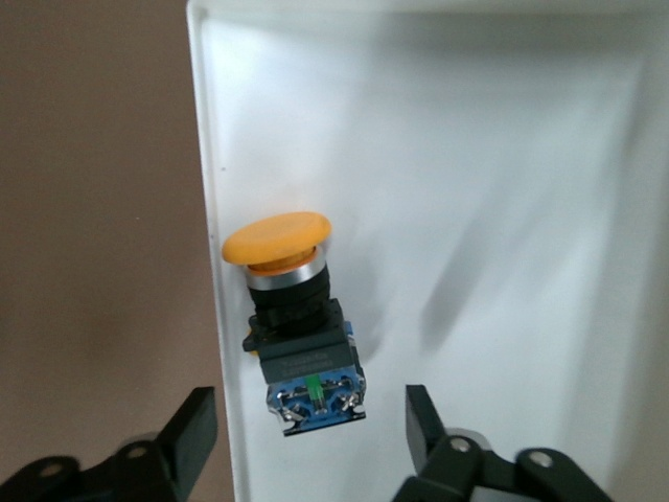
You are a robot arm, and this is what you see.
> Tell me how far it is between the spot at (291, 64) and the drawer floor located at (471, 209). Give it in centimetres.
13.4 centimetres
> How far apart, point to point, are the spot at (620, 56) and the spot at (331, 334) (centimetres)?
22.4 centimetres
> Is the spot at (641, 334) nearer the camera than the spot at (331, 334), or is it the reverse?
the spot at (331, 334)
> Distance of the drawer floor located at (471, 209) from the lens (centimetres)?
24.6 centimetres
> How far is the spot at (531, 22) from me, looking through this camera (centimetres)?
21.8 centimetres
